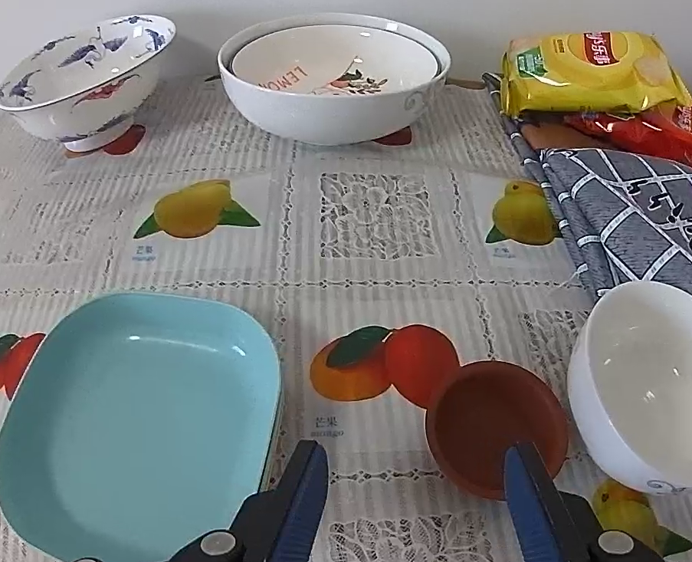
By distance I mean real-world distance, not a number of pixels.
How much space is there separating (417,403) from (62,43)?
1.588 feet

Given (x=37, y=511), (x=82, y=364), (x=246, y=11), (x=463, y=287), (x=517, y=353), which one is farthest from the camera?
(x=246, y=11)

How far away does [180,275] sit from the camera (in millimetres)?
291

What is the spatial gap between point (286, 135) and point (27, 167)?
25.8cm

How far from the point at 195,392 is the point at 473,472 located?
14.3cm

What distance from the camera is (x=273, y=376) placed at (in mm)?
206

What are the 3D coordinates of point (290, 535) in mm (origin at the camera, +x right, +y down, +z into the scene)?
(-12, 49, 82)

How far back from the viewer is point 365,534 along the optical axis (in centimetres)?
19.7

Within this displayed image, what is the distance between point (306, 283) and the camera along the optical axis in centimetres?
28.9

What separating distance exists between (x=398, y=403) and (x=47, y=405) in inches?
7.56

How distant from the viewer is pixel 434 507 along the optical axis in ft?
0.675

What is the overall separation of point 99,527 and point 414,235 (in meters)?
0.262

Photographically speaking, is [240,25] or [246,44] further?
[240,25]

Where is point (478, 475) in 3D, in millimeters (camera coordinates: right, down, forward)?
(59, 88, 195)

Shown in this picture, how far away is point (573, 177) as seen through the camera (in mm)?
307

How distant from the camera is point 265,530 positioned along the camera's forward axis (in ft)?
0.262

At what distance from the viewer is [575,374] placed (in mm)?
205

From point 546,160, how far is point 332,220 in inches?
6.64

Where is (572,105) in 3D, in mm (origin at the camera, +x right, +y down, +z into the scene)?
(201, -169, 380)

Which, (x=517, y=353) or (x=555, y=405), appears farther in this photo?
(x=517, y=353)

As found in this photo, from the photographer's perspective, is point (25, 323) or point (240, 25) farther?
point (240, 25)

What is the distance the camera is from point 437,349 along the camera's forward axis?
26.3 centimetres

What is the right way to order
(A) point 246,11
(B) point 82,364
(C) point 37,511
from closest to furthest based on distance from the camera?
(C) point 37,511 → (B) point 82,364 → (A) point 246,11
